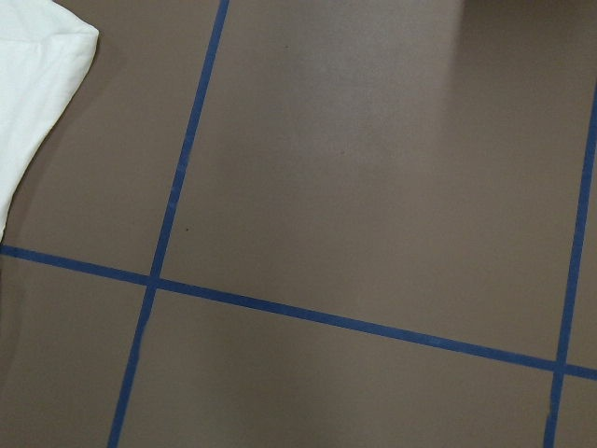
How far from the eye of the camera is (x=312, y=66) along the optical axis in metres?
0.446

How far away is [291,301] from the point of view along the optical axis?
0.419m

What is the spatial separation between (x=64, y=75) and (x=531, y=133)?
0.482 m

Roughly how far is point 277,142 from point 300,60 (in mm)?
91

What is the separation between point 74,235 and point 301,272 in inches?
9.02

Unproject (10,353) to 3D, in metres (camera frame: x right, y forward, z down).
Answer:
(-0.280, 0.416, 0.127)

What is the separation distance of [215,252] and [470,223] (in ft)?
0.830

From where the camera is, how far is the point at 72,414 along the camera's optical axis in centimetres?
40.9

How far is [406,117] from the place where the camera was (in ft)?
1.440

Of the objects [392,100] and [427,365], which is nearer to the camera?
[427,365]

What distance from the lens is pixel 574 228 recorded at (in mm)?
424

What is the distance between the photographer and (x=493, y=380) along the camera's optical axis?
40.9cm

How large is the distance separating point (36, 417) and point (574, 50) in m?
0.647

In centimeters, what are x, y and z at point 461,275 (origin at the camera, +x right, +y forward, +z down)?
(15.7, 42.0, 5.2)

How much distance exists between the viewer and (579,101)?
0.438 m

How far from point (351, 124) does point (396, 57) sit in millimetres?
86

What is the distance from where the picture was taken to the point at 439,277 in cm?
42.0

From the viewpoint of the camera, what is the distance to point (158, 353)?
415 mm

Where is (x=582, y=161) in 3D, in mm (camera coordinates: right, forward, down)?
(283, 431, -62)

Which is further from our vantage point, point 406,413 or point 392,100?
point 392,100
